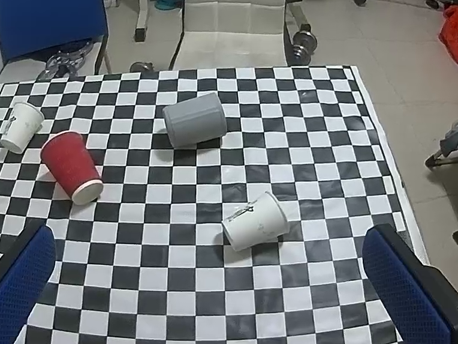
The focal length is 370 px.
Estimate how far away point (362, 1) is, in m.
2.477
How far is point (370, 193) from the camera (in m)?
0.634
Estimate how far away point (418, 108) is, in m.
1.786
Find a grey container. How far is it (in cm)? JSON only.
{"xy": [196, 120], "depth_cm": 66.4}
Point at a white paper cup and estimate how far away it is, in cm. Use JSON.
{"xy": [262, 220], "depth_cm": 54.0}
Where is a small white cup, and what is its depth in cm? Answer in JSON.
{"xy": [26, 120], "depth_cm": 68.5}
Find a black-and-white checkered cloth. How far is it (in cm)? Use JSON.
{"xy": [152, 320], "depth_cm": 49.1}
